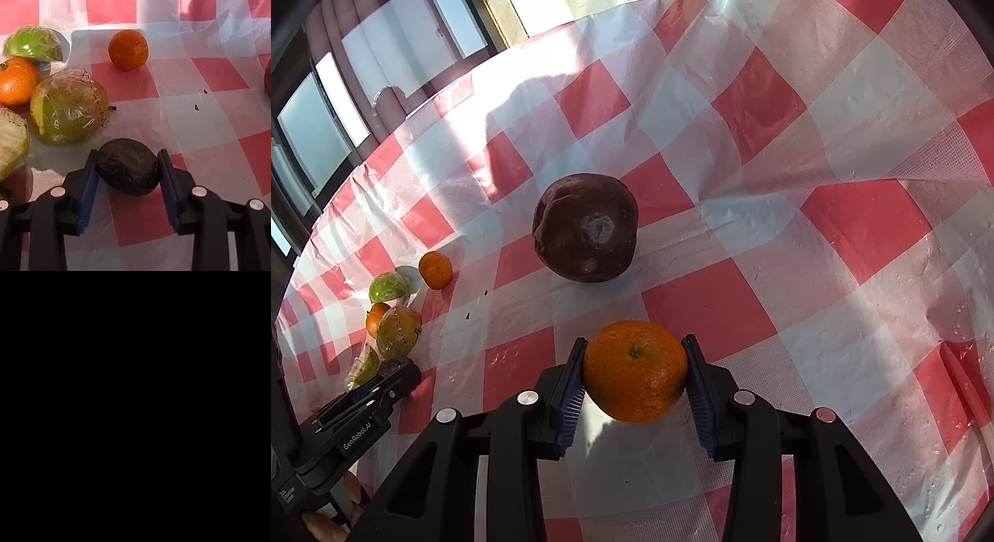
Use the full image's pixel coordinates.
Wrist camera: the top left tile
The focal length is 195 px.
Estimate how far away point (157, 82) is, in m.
0.183
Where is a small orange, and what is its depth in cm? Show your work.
Position in the image: (128, 49)
Edges: (121, 30), (134, 69)
Size in the image = sqrt((134 - 121)^2 + (69 - 30)^2) = 41 px
Physical size: about 3.9 cm
Distance from the camera = focal length * physical size / size in the image = 195 * 3.9 / 41 = 18.5 cm
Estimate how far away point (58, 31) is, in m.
0.192
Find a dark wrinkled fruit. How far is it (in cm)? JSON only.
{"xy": [128, 167], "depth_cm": 10.1}
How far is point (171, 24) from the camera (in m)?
0.217
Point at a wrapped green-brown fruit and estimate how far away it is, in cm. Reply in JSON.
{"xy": [67, 107], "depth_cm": 12.5}
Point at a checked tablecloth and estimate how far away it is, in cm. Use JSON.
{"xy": [209, 140], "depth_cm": 14.6}
